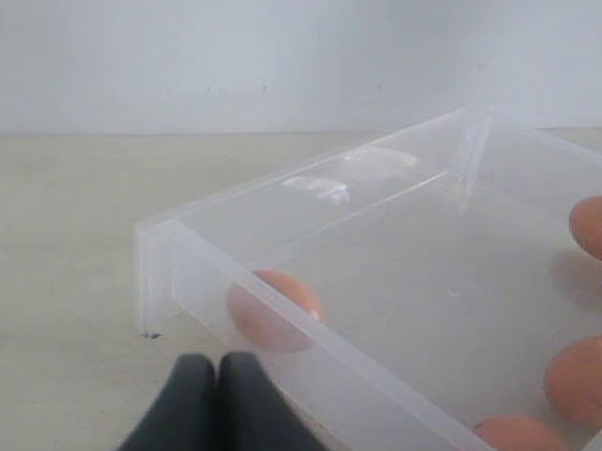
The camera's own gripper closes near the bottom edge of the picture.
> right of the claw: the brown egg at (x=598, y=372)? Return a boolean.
True
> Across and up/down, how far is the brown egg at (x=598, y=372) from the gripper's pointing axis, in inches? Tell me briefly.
It's 6 inches to the right and 3 inches down.
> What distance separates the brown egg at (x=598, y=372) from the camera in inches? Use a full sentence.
Measured from the camera, the brown egg at (x=598, y=372) is 12 inches away.
